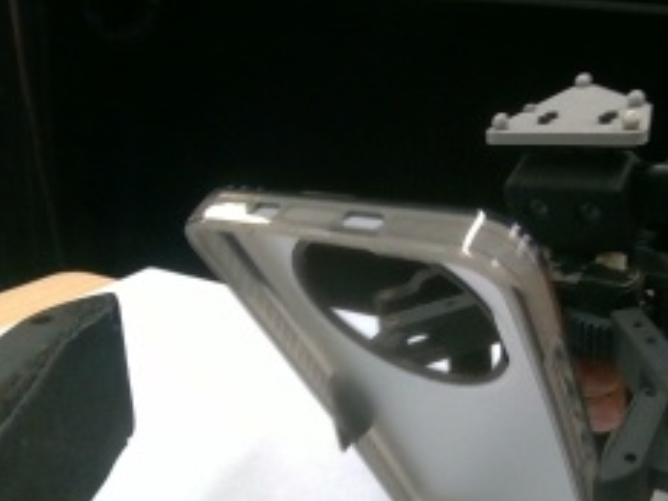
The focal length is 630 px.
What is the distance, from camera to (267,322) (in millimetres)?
166

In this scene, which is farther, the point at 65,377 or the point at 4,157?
the point at 4,157

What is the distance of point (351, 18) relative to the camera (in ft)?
4.101

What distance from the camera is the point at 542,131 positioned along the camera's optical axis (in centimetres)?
22.0

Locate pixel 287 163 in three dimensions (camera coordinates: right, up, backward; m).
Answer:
(-0.098, 0.188, -1.385)

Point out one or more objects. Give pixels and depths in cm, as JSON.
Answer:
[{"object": "case", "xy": [464, 435], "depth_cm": 16.7}]

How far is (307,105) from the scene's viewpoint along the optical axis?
52.49 inches

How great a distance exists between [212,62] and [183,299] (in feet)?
3.170

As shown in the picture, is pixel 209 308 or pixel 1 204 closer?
pixel 209 308

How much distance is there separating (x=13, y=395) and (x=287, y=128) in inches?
52.23

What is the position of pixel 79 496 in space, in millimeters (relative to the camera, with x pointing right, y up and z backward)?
(-32, -31, -79)

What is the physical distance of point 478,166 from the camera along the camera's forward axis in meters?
1.215

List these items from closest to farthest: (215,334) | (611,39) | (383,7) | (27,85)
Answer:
(215,334)
(611,39)
(383,7)
(27,85)

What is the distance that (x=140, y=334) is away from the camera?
0.483 meters

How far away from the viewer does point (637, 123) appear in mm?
201

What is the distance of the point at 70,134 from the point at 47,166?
0.316 ft

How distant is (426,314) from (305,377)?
6.5 centimetres

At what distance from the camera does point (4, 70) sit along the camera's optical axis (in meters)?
1.337
